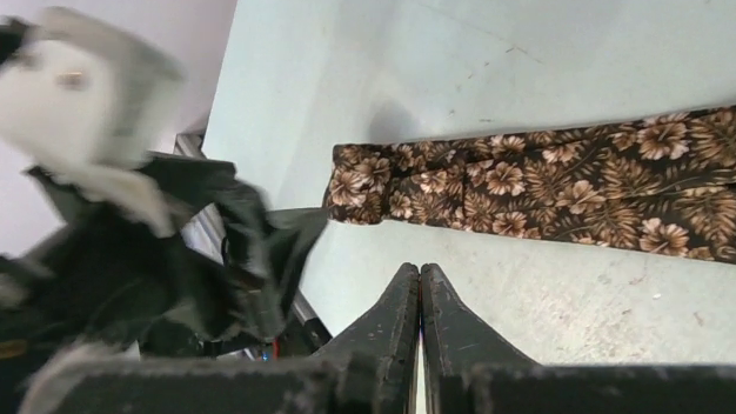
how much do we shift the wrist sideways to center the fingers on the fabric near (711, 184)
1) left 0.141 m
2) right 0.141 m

2

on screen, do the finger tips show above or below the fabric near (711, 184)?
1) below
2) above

1

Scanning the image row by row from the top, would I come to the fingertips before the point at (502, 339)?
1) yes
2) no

1

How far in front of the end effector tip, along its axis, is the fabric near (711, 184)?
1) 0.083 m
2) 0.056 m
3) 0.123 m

1

